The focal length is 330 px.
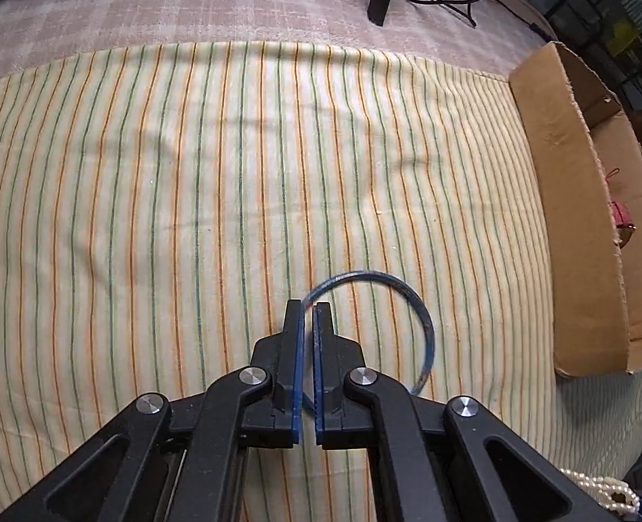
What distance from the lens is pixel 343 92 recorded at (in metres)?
0.163

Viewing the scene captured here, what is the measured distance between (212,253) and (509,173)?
19.8cm

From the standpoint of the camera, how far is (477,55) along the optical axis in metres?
0.229

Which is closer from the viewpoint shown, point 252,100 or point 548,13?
point 252,100

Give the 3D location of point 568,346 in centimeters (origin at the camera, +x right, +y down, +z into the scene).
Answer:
(16.8, 6.3, 17.2)

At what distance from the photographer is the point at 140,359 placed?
0.110 m

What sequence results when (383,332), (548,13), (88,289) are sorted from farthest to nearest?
(548,13)
(383,332)
(88,289)

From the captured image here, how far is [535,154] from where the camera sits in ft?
0.687

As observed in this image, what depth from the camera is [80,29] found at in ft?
0.390

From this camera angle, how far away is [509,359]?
167 mm

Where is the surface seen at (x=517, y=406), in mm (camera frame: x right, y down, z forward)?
(123, 94, 165)

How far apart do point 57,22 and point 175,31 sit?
0.292 ft

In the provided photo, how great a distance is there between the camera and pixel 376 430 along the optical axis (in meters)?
0.069

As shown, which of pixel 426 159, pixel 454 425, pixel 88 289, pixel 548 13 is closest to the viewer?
pixel 454 425

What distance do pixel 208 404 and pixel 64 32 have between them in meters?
0.216

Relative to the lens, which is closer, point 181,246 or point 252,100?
point 181,246

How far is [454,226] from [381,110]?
7.6 centimetres

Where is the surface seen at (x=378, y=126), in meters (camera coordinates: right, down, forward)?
(0.031, -0.072, 0.165)

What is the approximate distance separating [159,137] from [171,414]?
11.5 cm

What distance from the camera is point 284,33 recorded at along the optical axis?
16.2 centimetres

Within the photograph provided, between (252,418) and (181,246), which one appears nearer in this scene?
(252,418)

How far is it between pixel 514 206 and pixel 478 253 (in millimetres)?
55

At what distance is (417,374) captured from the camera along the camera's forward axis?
147 millimetres
